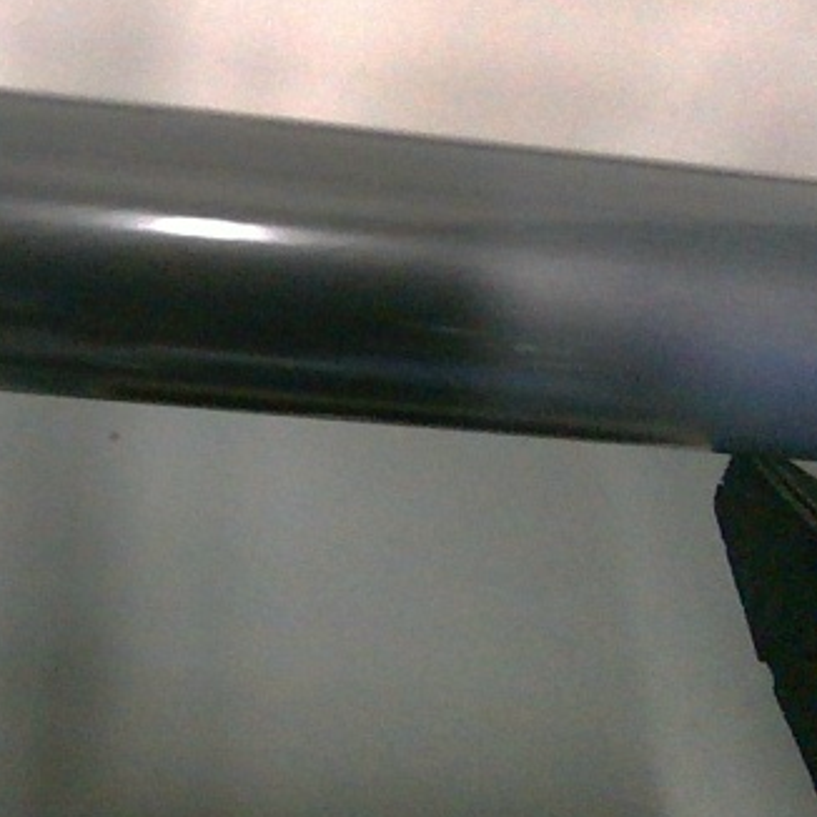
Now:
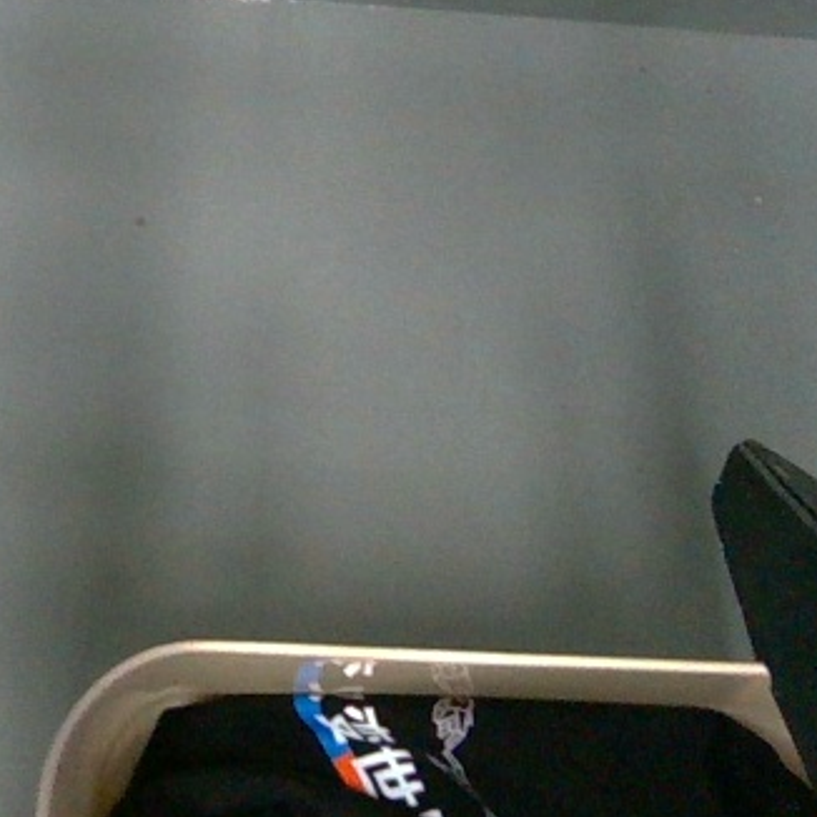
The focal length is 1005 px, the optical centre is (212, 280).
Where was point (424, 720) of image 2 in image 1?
out of view
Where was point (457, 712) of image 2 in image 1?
out of view
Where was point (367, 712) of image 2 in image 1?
out of view
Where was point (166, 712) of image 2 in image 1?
out of view
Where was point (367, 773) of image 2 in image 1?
out of view
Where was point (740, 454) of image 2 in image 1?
on the gripper
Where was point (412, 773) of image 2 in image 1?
out of view
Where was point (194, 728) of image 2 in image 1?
out of view
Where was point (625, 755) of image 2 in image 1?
out of view
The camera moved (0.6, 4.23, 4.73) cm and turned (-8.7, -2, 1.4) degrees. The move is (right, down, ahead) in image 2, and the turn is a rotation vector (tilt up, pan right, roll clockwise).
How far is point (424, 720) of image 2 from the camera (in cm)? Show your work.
Same point in image 1: out of view, so can't triangulate
Estimated depth ≈ 43.9 cm
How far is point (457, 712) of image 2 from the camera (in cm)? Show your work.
Same point in image 1: out of view, so can't triangulate
Estimated depth ≈ 44.1 cm
